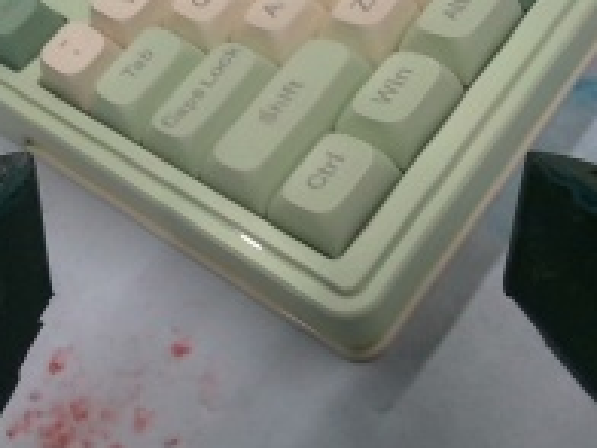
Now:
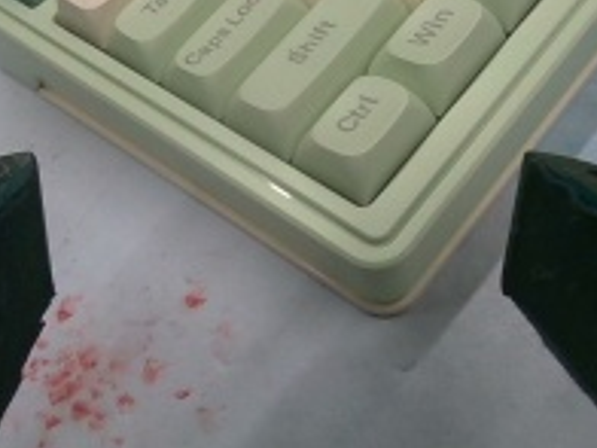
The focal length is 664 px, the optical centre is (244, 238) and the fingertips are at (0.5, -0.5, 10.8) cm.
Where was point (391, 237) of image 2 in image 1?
[362, 288]
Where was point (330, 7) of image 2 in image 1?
[297, 68]
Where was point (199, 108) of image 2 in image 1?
[177, 166]
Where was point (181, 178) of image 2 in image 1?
[163, 230]
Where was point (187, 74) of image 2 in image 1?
[164, 135]
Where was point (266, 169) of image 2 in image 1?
[241, 224]
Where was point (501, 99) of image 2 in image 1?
[461, 151]
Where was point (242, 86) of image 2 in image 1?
[216, 146]
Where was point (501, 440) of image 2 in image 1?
out of view
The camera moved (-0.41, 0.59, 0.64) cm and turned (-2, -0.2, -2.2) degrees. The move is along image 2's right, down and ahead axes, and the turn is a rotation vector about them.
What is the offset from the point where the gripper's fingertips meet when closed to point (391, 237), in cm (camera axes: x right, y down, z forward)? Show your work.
Match in image 1: (362, 288)
Lens distortion: small
With the camera's turn undone = (362, 288) rotated by (2, 0.2, 2.2) degrees = (363, 269)
Shift in y = 269 - 237 = 32 px
Pixels from centre = 269 - 238 = 31 px
Depth = (focal length · move down - pixels from centre · move ahead) / shift = (664 · 0.59 - 31 · 0.64) / 32 = (391.76 - 19.84) / 32 = 371.92 / 32 = 11.6 cm
Right of the camera = (x - centre x) · depth / focal length = (391 - 244) · 11.6 / 664 = 2.6 cm
Down from the camera = (y - centre y) · depth / focal length = (237 - 238) · 11.6 / 664 = 0.0 cm
Offset = (right, down, depth) - fingertips = (2.6, 0.0, 11.6) - (0.5, -0.5, 10.8) = (2.1, 0.5, 0.8) cm
Is that point where the fingertips would close? maybe
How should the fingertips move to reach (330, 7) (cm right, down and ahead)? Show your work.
Match in image 1: (297, 68)
Lens distortion: small
With the camera's turn undone = (297, 68) rotated by (2, 0.2, 2.2) degrees = (307, 45)
Shift in y = 45 - 7 = 38 px
Pixels from centre = 45 - 238 = -193 px
Depth = (focal length · move down - pixels from centre · move ahead) / shift = (664 · 0.59 - (-193) · 0.64) / 38 = (391.76 - (-123.52)) / 38 = 515.28 / 38 = 13.6 cm
Right of the camera = (x - centre x) · depth / focal length = (330 - 244) · 13.6 / 664 = 1.8 cm
Down from the camera = (y - centre y) · depth / focal length = (7 - 238) · 13.6 / 664 = -4.7 cm
Offset = (right, down, depth) - fingertips = (1.8, -4.7, 13.6) - (0.5, -0.5, 10.8) = (1.3, -4.2, 2.8) cm
Is that point where the fingertips would close? no
